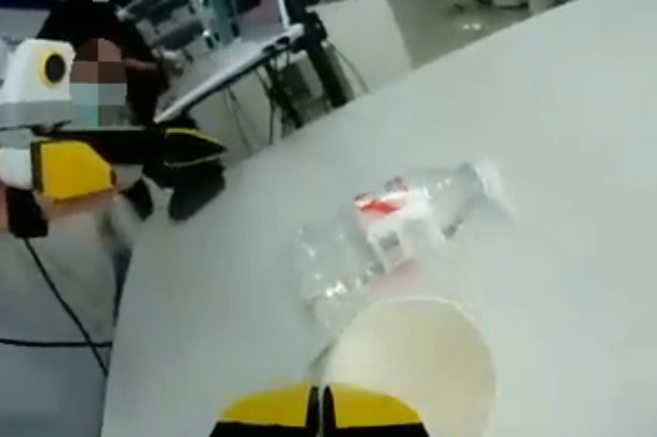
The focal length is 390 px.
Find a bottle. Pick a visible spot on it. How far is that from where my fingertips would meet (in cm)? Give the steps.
Where the fingertips would meet: pixel (343, 366), depth ≈ 12.8 cm
Bottle: pixel (392, 223), depth ≈ 26.1 cm
Ahead = object depth - fingertip depth = 26.1 - 12.8 = 13.3 cm
Right of the fingertips ≈ 4.5 cm
Down from the fingertips ≈ -4.6 cm
Straight-line distance = sqrt(ahead^2 + right^2 + down^2) = sqrt(13.3^2 + 4.5^2 + (-4.6)^2) = 14.8 cm
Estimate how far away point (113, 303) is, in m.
0.641
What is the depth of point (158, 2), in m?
3.961
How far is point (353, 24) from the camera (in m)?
1.835
